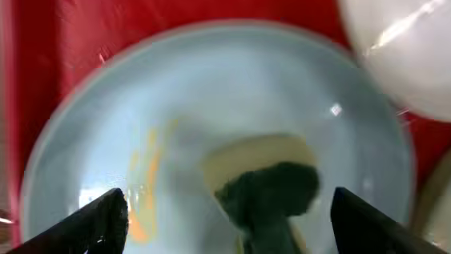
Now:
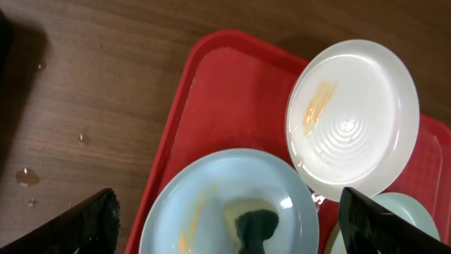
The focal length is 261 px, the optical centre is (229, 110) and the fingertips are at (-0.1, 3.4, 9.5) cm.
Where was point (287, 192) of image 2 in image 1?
[342, 115]
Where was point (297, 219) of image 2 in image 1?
[363, 162]
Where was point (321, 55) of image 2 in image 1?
out of view
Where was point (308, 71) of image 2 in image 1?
out of view
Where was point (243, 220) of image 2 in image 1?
[233, 195]
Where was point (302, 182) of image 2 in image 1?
[375, 91]
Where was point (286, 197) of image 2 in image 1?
[339, 125]
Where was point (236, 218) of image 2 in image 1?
[219, 190]
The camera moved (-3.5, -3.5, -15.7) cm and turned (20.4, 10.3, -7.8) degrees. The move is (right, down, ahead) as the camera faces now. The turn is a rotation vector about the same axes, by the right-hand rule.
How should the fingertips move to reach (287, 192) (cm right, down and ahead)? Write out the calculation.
Match in image 1: (342, 115)
Lens distortion: small
Without the rotation = (342, 115) rotated by (-20.4, -10.3, 7.8) degrees = (288, 222)
Shift in y = 222 − 192 = 30 px
Pixels from centre = 222 − 110 = 112 px
Depth = (focal length × move down − pixels from centre × move ahead) ÷ shift = (261 × (-3.5) − 112 × (-15.7)) ÷ 30 = (-913.5 − (-1758.4)) ÷ 30 = 844.9 ÷ 30 = 28.2 cm
Right of the camera = (x − centre x) × depth ÷ focal length = (287 − 229) × 28.2 ÷ 261 = 6.3 cm
Down from the camera = (y − centre y) × depth ÷ focal length = (192 − 110) × 28.2 ÷ 261 = 8.9 cm
Offset = (right, down, depth) − fingertips = (6.3, 8.9, 28.2) − (-0.1, 3.4, 9.5) = (6.4, 5.5, 18.7) cm
Would closing now pinch that exact spot? no
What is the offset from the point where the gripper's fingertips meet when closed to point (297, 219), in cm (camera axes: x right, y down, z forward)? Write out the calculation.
Match in image 1: (363, 162)
Lens distortion: small
Without the rotation = (363, 162) rotated by (-20.4, -10.3, 7.8) degrees = (308, 280)
Shift in y = 280 − 219 = 61 px
Pixels from centre = 280 − 110 = 170 px
Depth = (focal length × move down − pixels from centre × move ahead) ÷ shift = (261 × (-3.5) − 170 × (-15.7)) ÷ 61 = (-913.5 − (-2669)) ÷ 61 = 1755.5 ÷ 61 = 28.8 cm
Right of the camera = (x − centre x) × depth ÷ focal length = (297 − 229) × 28.8 ÷ 261 = 7.5 cm
Down from the camera = (y − centre y) × depth ÷ focal length = (219 − 110) × 28.8 ÷ 261 = 12.0 cm
Offset = (right, down, depth) − fingertips = (7.5, 12.0, 28.8) − (-0.1, 3.4, 9.5) = (7.6, 8.6, 19.3) cm
Would closing now pinch that exact spot? no
